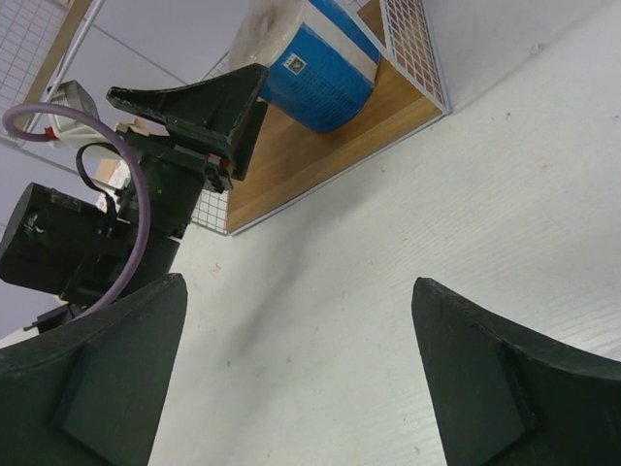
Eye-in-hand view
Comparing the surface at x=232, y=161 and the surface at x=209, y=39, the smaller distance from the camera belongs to the surface at x=232, y=161.
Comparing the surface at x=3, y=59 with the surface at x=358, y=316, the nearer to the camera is the surface at x=358, y=316.
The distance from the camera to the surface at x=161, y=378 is 123 mm.
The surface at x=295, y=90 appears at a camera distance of 378 mm.
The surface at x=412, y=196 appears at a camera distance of 342 mm.
